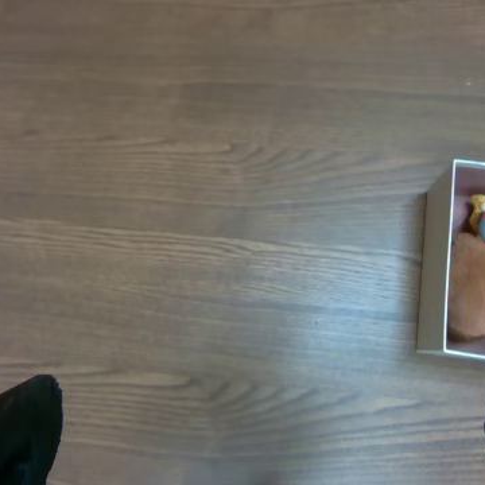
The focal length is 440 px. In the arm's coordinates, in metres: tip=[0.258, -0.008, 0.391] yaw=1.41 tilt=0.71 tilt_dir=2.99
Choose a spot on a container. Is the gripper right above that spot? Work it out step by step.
Container: at (434, 275)
Where the gripper would land: (279, 364)
Offset right in the image ≈ 0.160 m
Offset up in the image ≈ 0.092 m
Image right, in the arm's axes = (cos(yaw), sin(yaw)) = (cos(1.41), sin(1.41)) = (0.160, 0.987)
Image up, in the arm's axes = (-sin(yaw), cos(yaw)) = (-0.987, 0.160)
Move = offset right × image right + offset up × image up = 0.160 × (0.160, 0.987) + 0.092 × (-0.987, 0.160) = (-0.065, 0.173) m
Target = tip + move = (0.258, -0.008) + (-0.065, 0.173) = (0.193, 0.165) m
Length of the move = √((-0.065)² + 0.173²) = 0.185 m
Lined up (within 0.02 m)? 0.185 ≥ 0.02, so no
